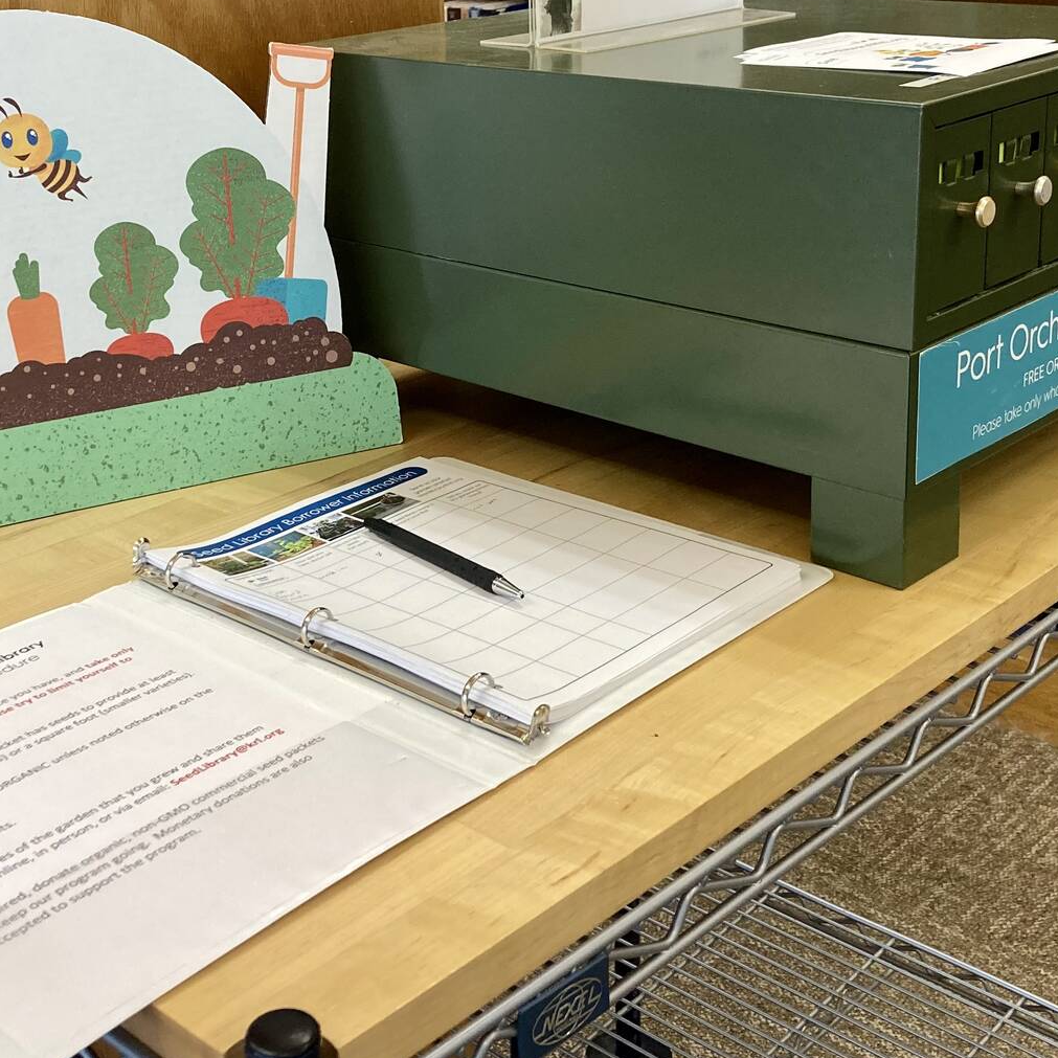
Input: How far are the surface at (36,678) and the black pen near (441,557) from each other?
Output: Roughly 0.28 meters
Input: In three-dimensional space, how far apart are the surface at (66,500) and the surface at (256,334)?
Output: Roughly 0.18 meters
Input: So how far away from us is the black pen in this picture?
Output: Roughly 1.62 meters
